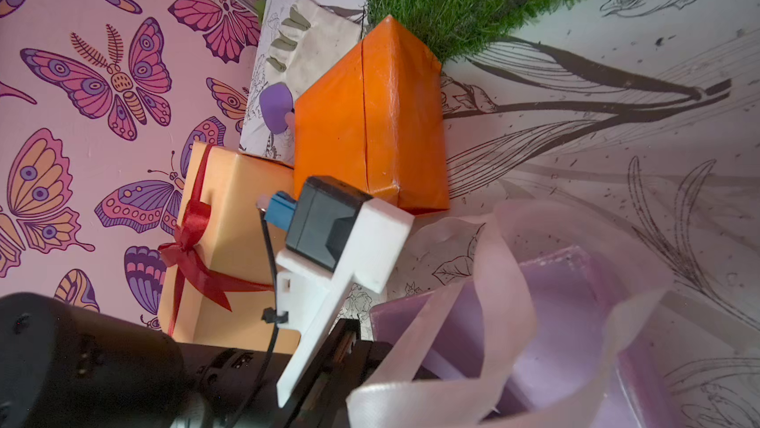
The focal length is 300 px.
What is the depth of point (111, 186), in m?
0.568
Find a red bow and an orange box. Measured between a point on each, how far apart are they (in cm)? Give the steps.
Red bow: at (210, 282), depth ≈ 29.2 cm
Orange box: at (369, 137), depth ≈ 23.3 cm
Offset in the image plane ≈ 18.8 cm
Depth offset = 29.2 - 23.3 = 5.9 cm
Straight-line distance = √(offset in the image plane² + depth offset²) = √(18.8² + 5.9²) = 19.7 cm
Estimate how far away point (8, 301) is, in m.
0.108
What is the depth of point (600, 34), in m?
0.199
